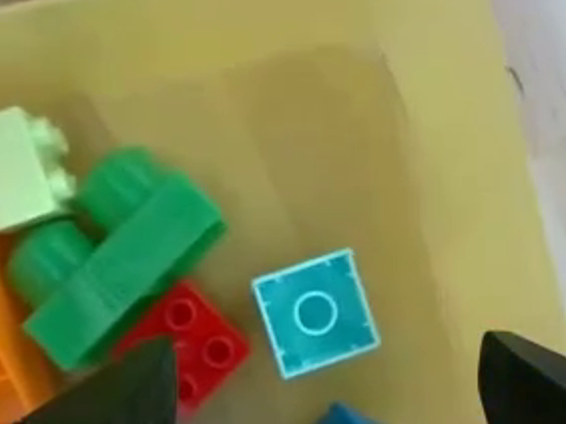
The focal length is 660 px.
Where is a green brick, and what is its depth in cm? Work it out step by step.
Location: (11, 141)
Edge pixels: (1, 110), (37, 221)
Apparent span = sqrt((37 - 1)^2 + (221 - 110)^2) = 117 px
True span ≈ 3.3 cm
Distance from the camera = focal length * true span / apparent span = 660 * 3.3 / 117 = 18.6 cm
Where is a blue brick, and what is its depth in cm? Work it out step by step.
Location: (310, 296)
Edge pixels: (300, 263), (332, 363)
Apparent span = sqrt((332 - 300)^2 + (363 - 263)^2) = 105 px
True span ≈ 3.2 cm
Distance from the camera = focal length * true span / apparent span = 660 * 3.2 / 105 = 20.1 cm
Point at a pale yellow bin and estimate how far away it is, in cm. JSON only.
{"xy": [296, 63], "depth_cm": 22.4}
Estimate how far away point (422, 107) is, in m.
0.228
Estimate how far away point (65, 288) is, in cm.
18.5
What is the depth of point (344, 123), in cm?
22.6
